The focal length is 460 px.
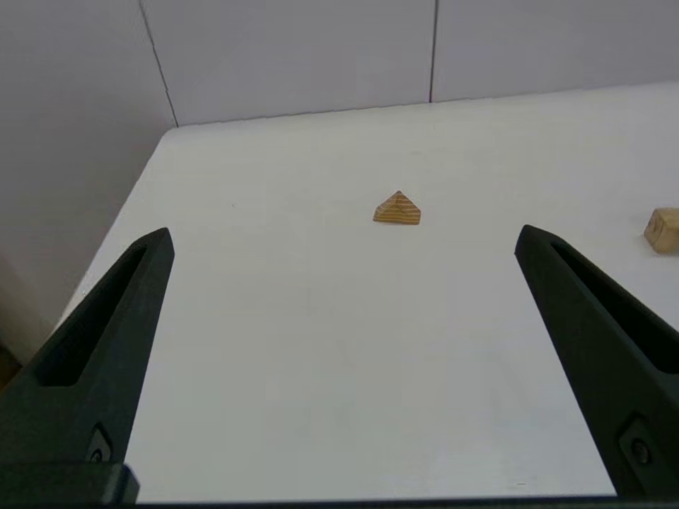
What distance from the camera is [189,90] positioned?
67.6 centimetres

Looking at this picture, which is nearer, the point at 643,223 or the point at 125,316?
the point at 125,316

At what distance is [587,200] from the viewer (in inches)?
19.35

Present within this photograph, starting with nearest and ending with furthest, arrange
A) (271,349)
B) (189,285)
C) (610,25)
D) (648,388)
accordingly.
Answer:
(648,388)
(271,349)
(189,285)
(610,25)

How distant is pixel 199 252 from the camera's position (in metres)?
0.465

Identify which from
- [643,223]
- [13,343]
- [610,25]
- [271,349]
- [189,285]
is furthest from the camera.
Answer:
[13,343]

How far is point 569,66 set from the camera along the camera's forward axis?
0.681m

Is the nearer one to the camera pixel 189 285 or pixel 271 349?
pixel 271 349

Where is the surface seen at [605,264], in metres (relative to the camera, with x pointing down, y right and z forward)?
(0.009, 0.237, 0.417)

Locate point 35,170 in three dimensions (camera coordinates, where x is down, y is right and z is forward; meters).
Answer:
(-0.144, -0.519, 0.750)

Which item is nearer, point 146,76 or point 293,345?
point 293,345

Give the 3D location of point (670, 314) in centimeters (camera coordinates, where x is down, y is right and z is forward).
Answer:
(4.7, 26.2, 37.0)

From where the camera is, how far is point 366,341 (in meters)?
0.365

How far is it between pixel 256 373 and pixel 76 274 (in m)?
0.752

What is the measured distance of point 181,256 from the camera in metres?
0.463

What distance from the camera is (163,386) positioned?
342 millimetres

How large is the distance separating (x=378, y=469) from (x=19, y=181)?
0.797 meters

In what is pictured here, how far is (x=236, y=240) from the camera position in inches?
18.74

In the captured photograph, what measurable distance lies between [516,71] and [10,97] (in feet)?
2.492

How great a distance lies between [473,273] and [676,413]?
13.99 inches

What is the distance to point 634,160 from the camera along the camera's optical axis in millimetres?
546

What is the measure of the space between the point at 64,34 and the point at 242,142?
0.930ft

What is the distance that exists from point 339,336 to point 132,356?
0.952ft
